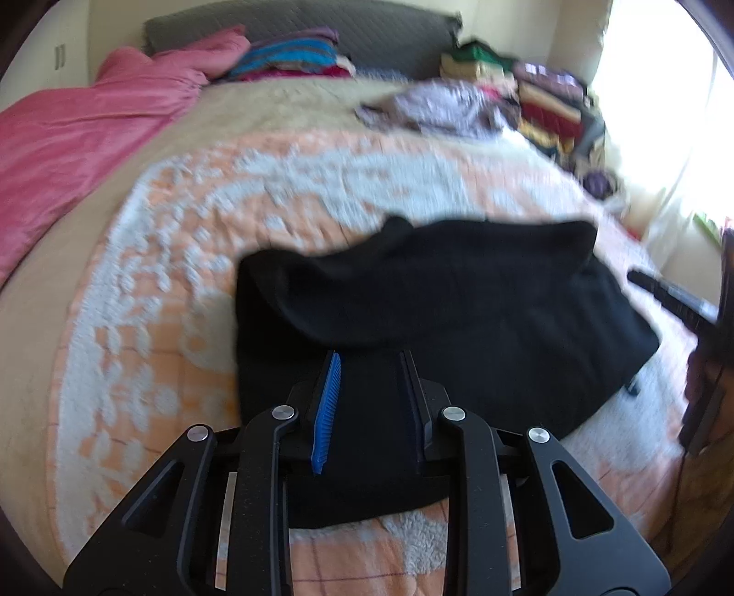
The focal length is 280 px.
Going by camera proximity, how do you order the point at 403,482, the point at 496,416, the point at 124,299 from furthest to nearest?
the point at 124,299 > the point at 496,416 > the point at 403,482

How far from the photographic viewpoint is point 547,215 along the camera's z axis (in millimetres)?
412

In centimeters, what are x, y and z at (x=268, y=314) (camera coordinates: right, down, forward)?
(-6.6, 1.5, 18.4)

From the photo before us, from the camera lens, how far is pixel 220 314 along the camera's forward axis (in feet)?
0.66

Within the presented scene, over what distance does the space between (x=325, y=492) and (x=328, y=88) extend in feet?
4.12

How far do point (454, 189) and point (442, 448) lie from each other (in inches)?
15.77

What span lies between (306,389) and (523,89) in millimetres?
1904

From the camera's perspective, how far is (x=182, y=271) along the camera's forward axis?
0.718 feet

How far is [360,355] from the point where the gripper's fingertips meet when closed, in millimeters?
53

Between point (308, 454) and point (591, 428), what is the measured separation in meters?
0.24

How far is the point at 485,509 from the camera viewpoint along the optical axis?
0.04 meters

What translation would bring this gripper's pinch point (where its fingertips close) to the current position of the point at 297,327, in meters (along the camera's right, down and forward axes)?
(-0.044, -0.012, 0.047)

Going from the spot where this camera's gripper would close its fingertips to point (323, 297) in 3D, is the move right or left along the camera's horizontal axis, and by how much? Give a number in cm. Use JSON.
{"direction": "left", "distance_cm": 3.0}

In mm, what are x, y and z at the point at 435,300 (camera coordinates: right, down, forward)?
(52, 6, 211)

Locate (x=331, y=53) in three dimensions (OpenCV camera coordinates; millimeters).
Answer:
(-192, -1313, 1129)

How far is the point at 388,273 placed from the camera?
0.22 metres

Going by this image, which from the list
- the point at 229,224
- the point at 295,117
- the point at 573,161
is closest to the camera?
the point at 229,224

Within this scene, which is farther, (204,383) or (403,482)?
(204,383)

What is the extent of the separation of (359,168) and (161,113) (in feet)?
2.16

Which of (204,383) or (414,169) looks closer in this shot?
(204,383)

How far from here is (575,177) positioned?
1.15 m

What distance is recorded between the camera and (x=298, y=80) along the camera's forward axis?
1.06 m

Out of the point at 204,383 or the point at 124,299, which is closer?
the point at 204,383

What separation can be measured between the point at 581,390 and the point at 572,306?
0.09 m

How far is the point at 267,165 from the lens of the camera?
1.218 ft

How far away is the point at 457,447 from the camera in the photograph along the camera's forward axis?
0.06m

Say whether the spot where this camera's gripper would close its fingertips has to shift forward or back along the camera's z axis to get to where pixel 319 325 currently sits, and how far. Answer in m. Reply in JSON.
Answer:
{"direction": "forward", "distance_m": 0.056}
